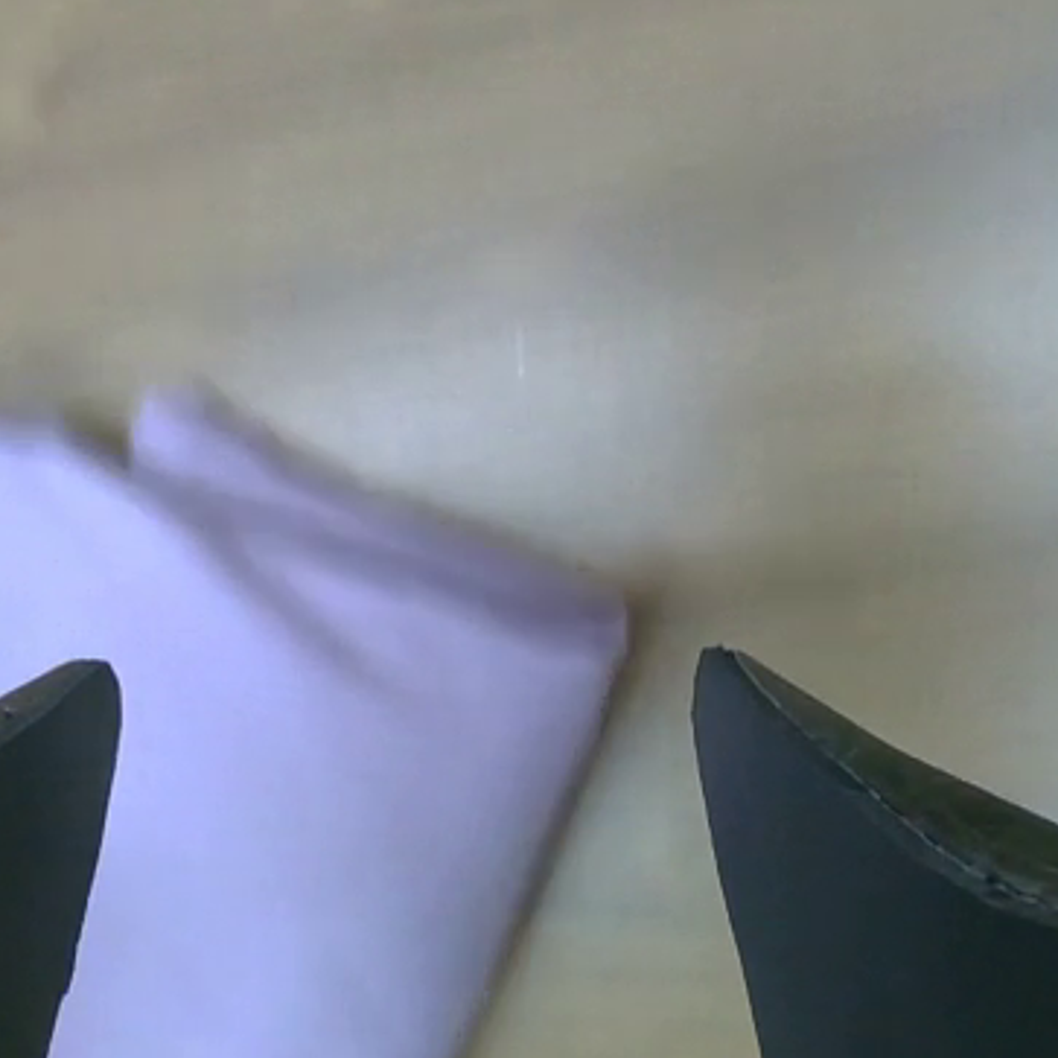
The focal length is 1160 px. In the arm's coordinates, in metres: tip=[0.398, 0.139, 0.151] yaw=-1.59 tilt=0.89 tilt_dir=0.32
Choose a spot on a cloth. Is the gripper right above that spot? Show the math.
Cloth: at (368, 686)
Going straight down, the gripper lands at: (628, 588)
Offset right in the picture ≈ -0.067 m
Offset up in the picture ≈ -0.026 m
Picture right, in the arm's axes = (cos(yaw), sin(yaw)) = (cos(-1.59), sin(-1.59)) = (-0.019, -1.000)
Picture up, in the arm's axes = (-sin(yaw), cos(yaw)) = (1.000, -0.019)
Move = offset right · picture right + offset up · picture up = -0.067 · (-0.019, -1.000) + (-0.026) · (1.000, -0.019) = (-0.025, 0.067) m
Target = tip + move = (0.398, 0.139) + (-0.025, 0.067) = (0.373, 0.206) m
Distance to move = √((-0.025)² + 0.067²) = 0.072 m
Lined up (within 0.02 m)? 0.072 ≥ 0.02, so no
